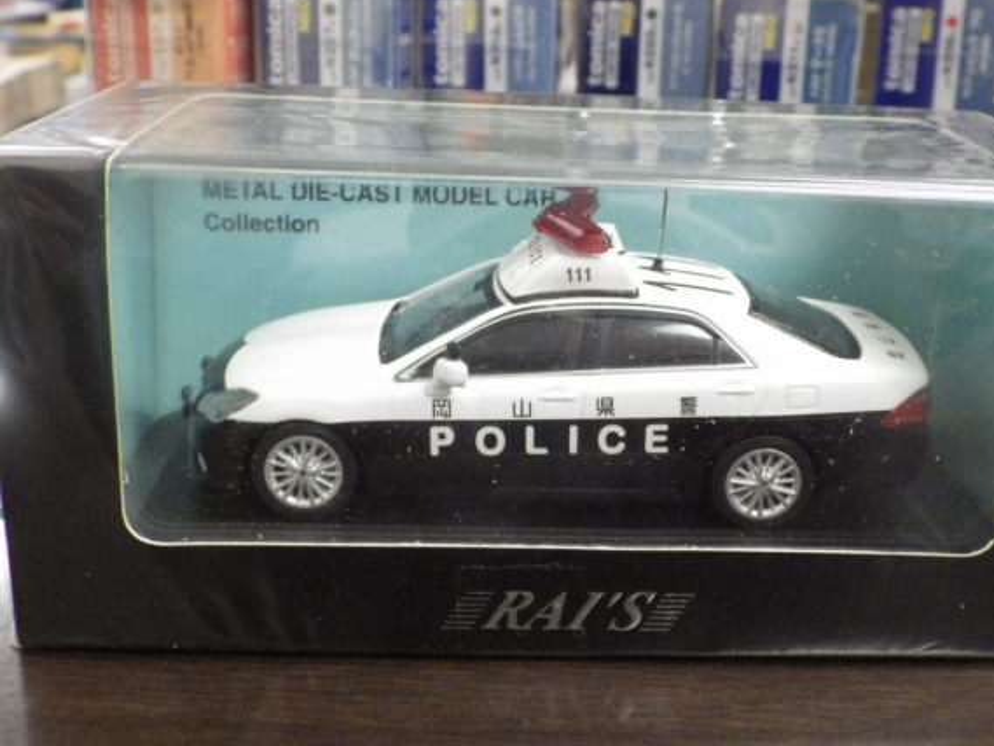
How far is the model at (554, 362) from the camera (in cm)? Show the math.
Endpoints: (181, 391), (931, 411)
Real size ≈ 11.6 cm
Size in pixels = √((931 - 181)² + (411 - 391)²) = 750 px
Focal length ≈ 1320 px
Depth = focal length × real size / size in pixels = 1320 × 11.6 / 750 = 20.4 cm
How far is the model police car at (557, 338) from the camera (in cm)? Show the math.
Endpoints: (180, 395), (929, 410)
Real size ≈ 11.6 cm
Size in pixels = √((929 - 180)² + (410 - 395)²) = 749 px
Depth = focal length × real size / size in pixels = 1320 × 11.6 / 749 = 20.4 cm
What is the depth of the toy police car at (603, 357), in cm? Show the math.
Endpoints: (183, 395), (930, 408)
Real size ≈ 11.6 cm
Size in pixels = √((930 - 183)² + (408 - 395)²) = 747 px
Depth = focal length × real size / size in pixels = 1320 × 11.6 / 747 = 20.5 cm
